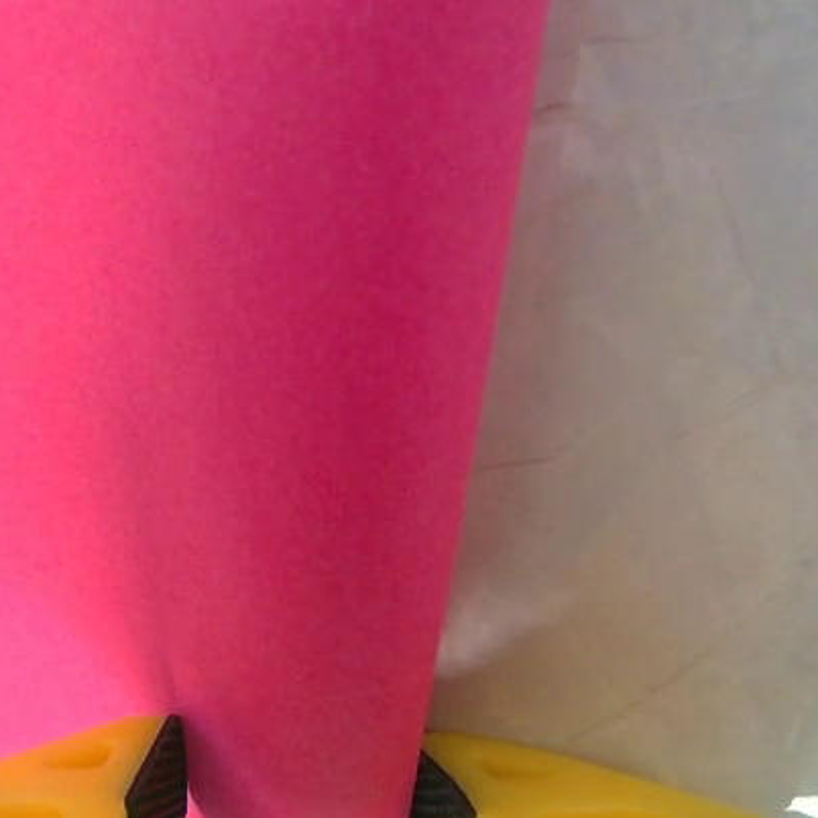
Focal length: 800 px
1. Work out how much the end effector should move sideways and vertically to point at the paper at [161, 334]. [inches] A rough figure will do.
1 to the left, then 2 up
